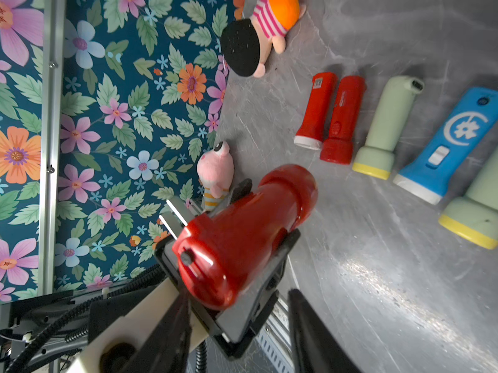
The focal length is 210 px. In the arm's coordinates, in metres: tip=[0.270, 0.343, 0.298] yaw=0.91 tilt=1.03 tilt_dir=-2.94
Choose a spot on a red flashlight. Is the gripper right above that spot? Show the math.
Red flashlight: pixel (337, 152)
Going straight down, the gripper lands at: (234, 300)
Error right in the image ≈ -0.066 m, ignoring height (the point only appears right of the landing spot because of the viewpoint)
Error up in the image ≈ 0.118 m
Image right, in the arm's axes = (cos(yaw), sin(yaw)) = (cos(0.91), sin(0.91)) = (0.614, 0.790)
Image up, in the arm's axes = (-sin(yaw), cos(yaw)) = (-0.790, 0.614)
Move = error right × image right + error up × image up = -0.066 × (0.614, 0.790) + 0.118 × (-0.790, 0.614) = (-0.134, 0.020) m
Target = tip + move = (0.270, 0.343) + (-0.134, 0.020) = (0.136, 0.363) m
Distance to move = √((-0.134)² + 0.020²) = 0.135 m
Lined up (within 0.02 m)? 0.135 ≥ 0.02, so no
